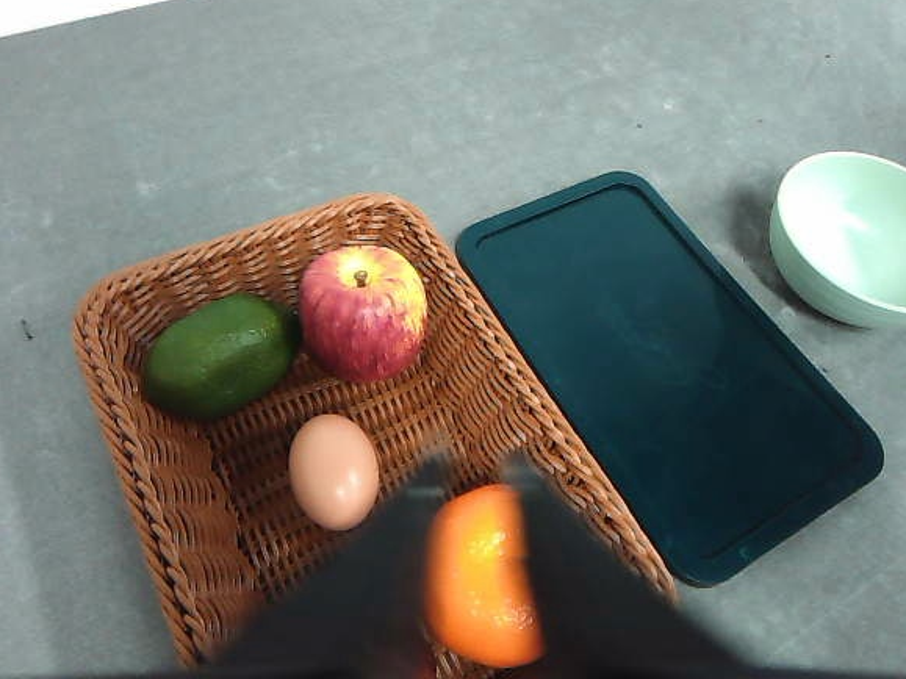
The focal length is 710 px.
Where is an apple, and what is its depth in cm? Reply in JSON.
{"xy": [362, 299], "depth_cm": 36.8}
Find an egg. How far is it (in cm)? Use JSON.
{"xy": [330, 460], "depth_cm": 35.1}
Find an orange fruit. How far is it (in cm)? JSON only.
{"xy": [481, 604], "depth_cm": 30.5}
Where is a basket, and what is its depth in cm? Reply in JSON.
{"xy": [227, 537], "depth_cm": 35.4}
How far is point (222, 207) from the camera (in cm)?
49.7
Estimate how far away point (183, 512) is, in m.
0.333
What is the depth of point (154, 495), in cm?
31.9
